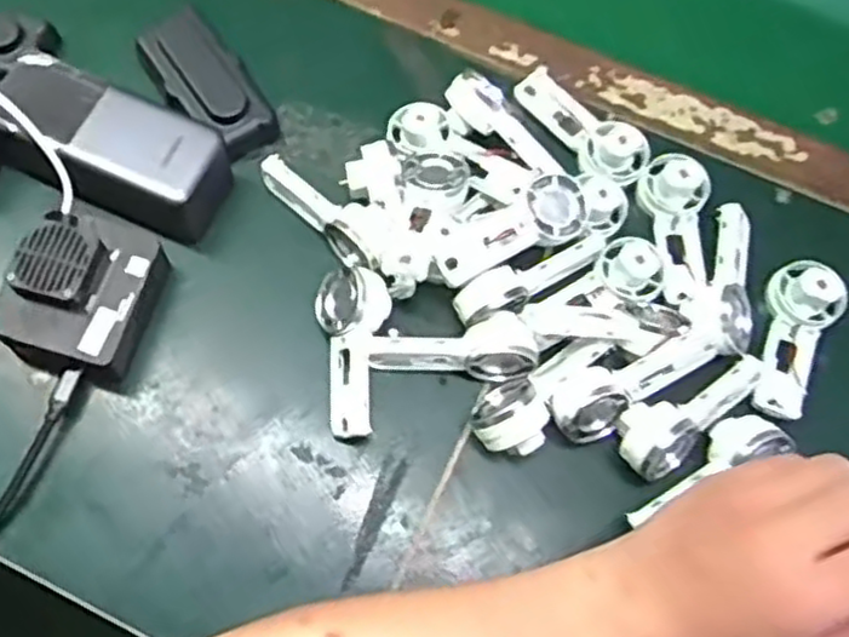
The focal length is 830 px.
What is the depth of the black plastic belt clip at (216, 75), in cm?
51.9
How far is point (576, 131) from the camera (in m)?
0.498
